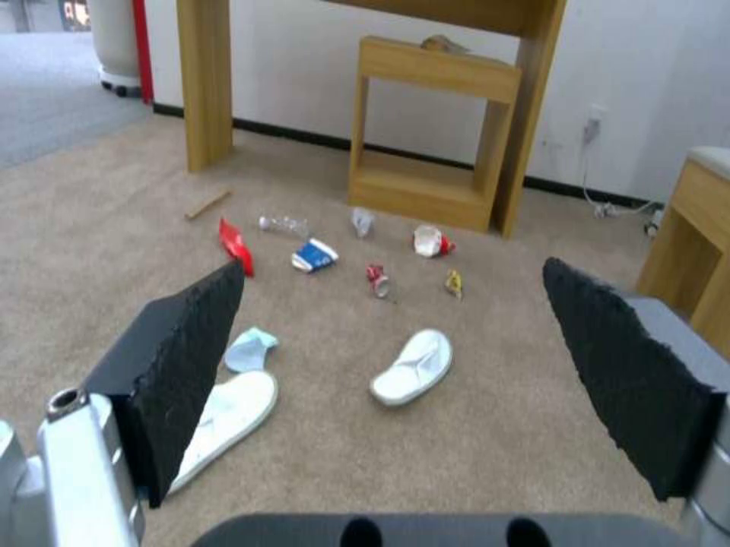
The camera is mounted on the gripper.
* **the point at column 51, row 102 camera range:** 2.00 metres.
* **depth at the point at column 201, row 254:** 1.10 metres.
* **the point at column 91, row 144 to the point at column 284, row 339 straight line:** 1.40 metres.
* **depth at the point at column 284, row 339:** 0.88 metres.
